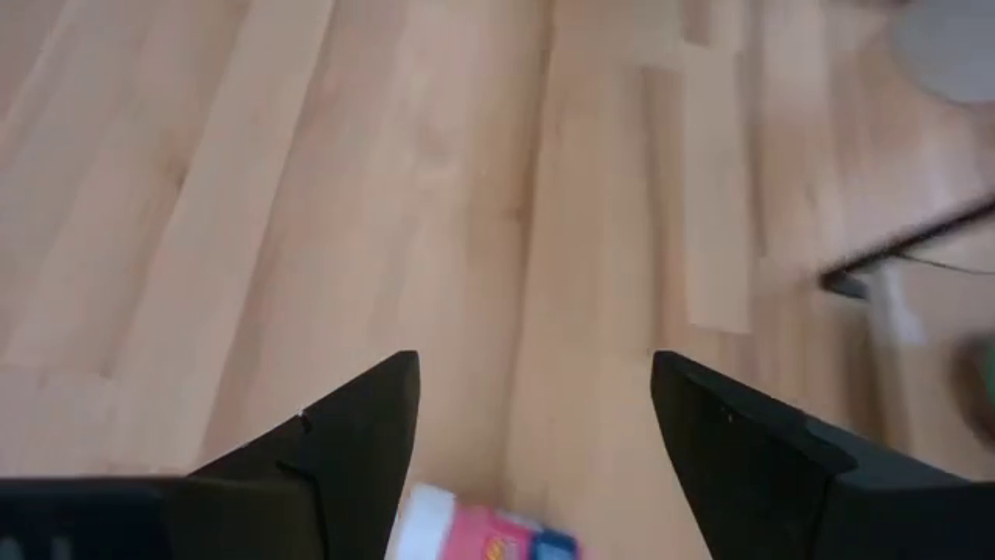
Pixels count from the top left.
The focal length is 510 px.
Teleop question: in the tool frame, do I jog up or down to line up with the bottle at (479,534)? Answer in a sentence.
Go down.

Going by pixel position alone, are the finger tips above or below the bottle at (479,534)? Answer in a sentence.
In the picture, the finger tips are above the bottle at (479,534).

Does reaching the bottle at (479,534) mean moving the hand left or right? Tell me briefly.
The bottle at (479,534)? left.

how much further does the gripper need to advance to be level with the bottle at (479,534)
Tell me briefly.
Approx. 5.4 centimetres.

